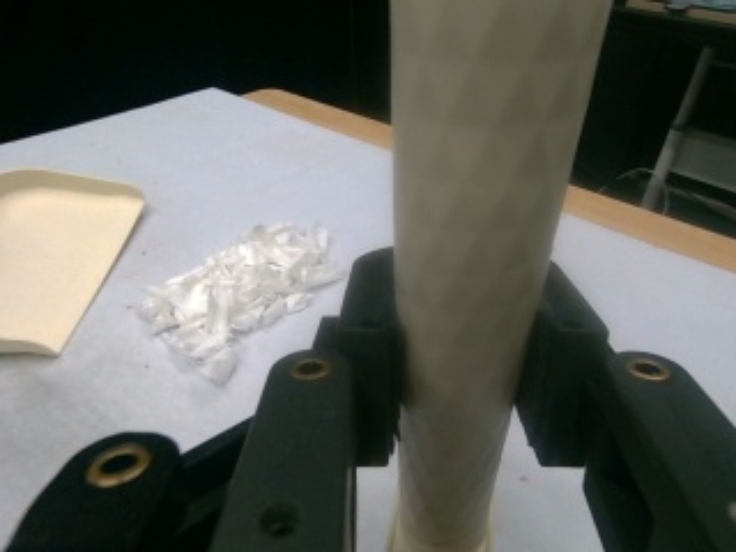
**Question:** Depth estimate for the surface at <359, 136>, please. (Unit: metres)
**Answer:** 0.622 metres

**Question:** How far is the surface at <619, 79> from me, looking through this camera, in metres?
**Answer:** 1.538 metres

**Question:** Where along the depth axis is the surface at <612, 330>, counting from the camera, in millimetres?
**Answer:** 319 millimetres

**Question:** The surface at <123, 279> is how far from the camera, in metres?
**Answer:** 0.366 metres

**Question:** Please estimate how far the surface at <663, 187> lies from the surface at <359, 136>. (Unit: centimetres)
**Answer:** 125.1 centimetres

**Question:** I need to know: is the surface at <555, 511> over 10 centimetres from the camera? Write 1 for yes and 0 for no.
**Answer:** 1

